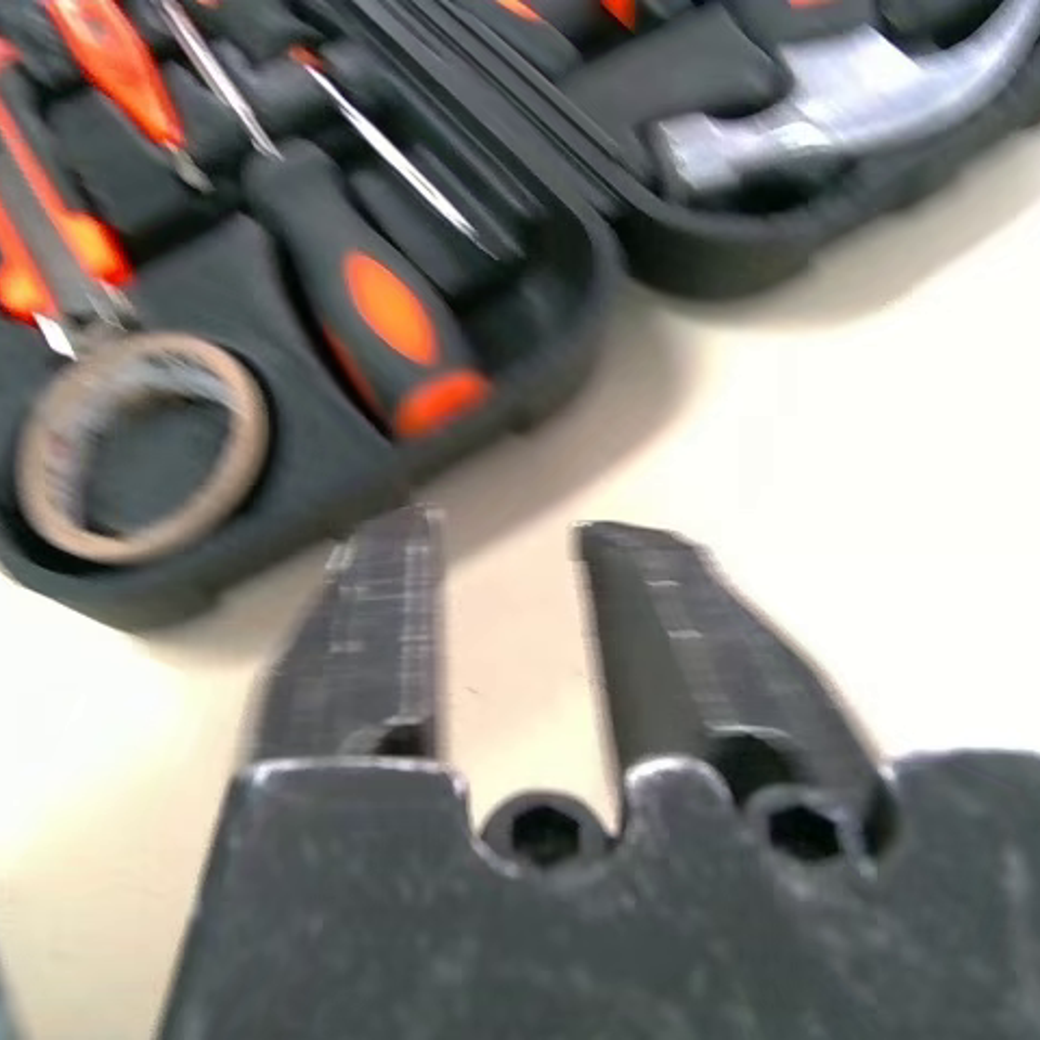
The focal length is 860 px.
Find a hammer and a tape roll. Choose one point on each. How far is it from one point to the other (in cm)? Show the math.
Hammer: at (863, 96), depth ~ 19.1 cm
Tape roll: at (146, 369), depth ~ 18.2 cm
Difference across the image ~ 16.8 cm
Depth difference = 19.1 - 18.2 = 0.9 cm
Straight-line distance = sqrt(difference across the image**2 + depth difference**2) = sqrt(16.8**2 + 0.9**2) = 16.8 cm
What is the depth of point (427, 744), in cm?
7.2
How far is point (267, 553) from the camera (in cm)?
16.3
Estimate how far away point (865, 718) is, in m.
0.147
